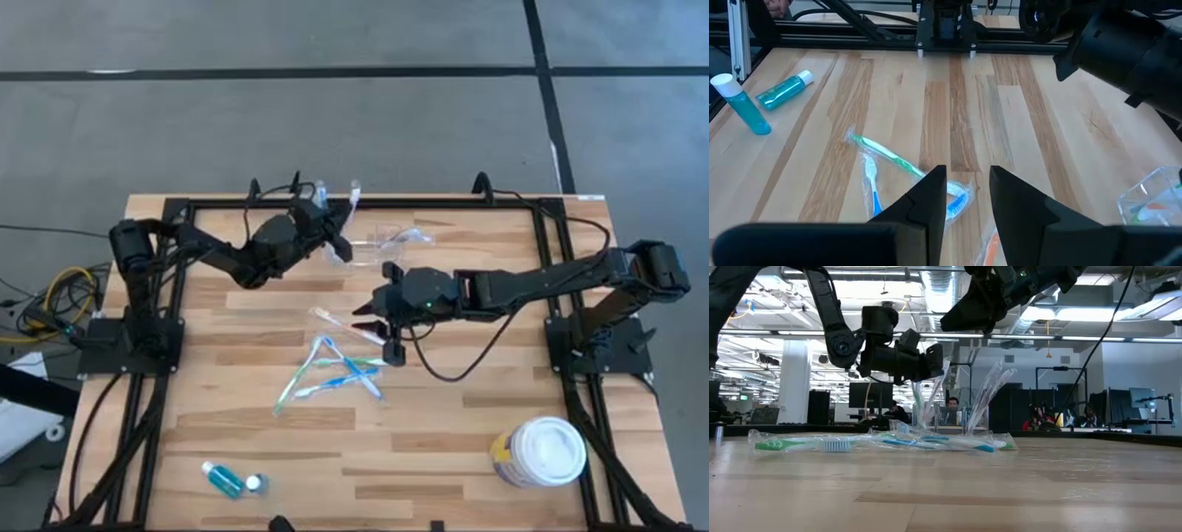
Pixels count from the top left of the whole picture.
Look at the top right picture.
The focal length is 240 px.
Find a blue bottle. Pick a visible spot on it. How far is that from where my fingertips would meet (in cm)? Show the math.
Where the fingertips would meet: pixel (968, 174), depth: about 10.9 cm
Blue bottle: pixel (742, 107), depth: about 30.8 cm
Forward = object depth - fingertip depth = 30.8 - 10.9 = 19.9 cm
Right of the fingertips: about -27.4 cm
Down from the fingertips: about -5.2 cm
Total distance = sqrt(forward^2 + right^2 + down^2) = sqrt(19.9^2 + (-27.4)^2 + (-5.2)^2) = 34.3 cm
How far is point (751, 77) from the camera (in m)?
0.426
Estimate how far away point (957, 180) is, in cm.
31.3
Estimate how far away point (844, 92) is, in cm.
41.0
